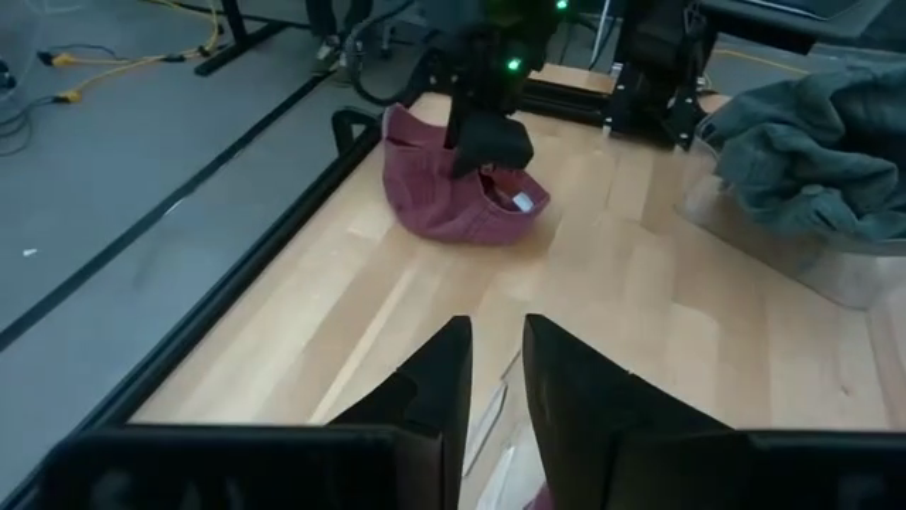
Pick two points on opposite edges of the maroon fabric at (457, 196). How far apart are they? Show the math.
Real size ≈ 18.8 cm
Edges: (385, 157), (526, 233)
Size in the image = √((526 - 385)² + (233 - 157)²) = 160 px
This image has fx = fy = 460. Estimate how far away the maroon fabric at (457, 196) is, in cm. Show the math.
Distance from the camera = focal length · real size / size in the image = 460 · 18.8 / 160 = 54.0 cm
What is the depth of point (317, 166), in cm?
204.7
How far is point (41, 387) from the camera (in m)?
1.331
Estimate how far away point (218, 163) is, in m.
2.061
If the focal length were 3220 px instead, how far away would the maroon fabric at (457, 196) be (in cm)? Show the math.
Distance from the camera = focal length · real size / size in the image = 3220 · 18.8 / 160 = 378.4 cm
